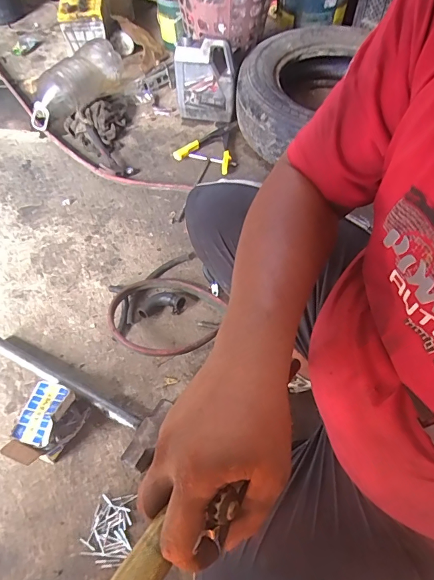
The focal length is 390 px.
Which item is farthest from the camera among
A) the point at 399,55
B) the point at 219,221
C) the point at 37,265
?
the point at 37,265

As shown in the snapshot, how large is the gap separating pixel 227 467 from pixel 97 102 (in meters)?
1.439

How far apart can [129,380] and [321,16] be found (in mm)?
1611

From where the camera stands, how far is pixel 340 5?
1.602 metres

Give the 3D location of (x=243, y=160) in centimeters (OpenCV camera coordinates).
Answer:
(9.0, -44.3, 134.6)

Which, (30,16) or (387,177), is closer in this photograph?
(387,177)

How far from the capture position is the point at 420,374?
0.304 metres

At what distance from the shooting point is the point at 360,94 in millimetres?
318

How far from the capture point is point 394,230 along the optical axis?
304mm

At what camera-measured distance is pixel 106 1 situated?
5.996 feet

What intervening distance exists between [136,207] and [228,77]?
58.6 cm

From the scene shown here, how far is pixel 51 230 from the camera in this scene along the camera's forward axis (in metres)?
1.142

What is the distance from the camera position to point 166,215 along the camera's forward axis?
119.3 centimetres

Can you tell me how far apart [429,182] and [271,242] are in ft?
0.468

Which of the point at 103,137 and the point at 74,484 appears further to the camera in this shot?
the point at 103,137

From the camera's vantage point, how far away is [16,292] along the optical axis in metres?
1.028

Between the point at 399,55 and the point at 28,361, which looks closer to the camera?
the point at 399,55

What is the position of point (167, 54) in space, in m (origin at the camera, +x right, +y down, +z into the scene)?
(-0.225, -1.070, 1.786)

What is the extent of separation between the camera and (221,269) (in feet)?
1.894

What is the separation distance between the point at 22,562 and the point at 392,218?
0.861 meters

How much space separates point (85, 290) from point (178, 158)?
1.916 feet

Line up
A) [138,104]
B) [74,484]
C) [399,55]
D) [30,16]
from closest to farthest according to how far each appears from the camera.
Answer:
[399,55] < [74,484] < [138,104] < [30,16]

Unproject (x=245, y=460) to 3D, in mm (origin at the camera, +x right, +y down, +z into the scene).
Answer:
(18, 111, 256)
